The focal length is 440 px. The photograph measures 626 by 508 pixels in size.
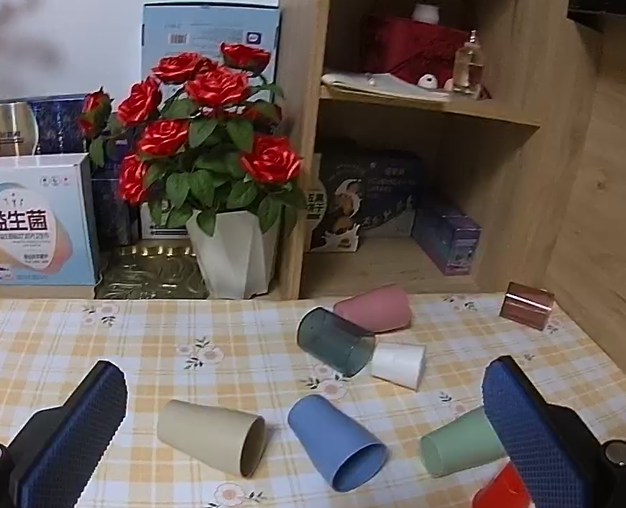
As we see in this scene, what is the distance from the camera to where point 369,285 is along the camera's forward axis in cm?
86.8

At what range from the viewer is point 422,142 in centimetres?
104.7

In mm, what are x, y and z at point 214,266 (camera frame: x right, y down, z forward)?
(-165, 22, 730)

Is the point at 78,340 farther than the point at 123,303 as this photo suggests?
No

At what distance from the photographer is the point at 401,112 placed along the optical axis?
100.1 cm

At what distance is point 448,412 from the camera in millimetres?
553

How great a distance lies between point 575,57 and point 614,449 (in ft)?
2.651

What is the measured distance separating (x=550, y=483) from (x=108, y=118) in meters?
0.723

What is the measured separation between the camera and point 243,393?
0.551 m

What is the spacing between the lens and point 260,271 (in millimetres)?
746

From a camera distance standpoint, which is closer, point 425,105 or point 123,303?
point 425,105

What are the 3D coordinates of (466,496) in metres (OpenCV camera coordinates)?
(0.175, 0.278, 0.428)

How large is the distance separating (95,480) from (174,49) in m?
0.756

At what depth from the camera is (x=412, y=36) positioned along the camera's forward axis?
770 mm

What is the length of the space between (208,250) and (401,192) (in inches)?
20.05

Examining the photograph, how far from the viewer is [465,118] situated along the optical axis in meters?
0.928

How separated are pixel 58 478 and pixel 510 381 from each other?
103 millimetres

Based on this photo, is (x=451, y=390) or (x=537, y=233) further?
(x=537, y=233)

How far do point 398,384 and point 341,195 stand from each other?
453 millimetres

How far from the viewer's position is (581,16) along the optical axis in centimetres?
60.2

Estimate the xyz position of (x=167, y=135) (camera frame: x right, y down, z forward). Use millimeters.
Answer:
(-182, -148, 521)

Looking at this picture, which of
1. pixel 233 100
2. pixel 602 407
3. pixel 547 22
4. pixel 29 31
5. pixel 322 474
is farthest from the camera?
pixel 29 31

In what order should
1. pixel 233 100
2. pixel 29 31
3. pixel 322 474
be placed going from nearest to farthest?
pixel 322 474
pixel 233 100
pixel 29 31
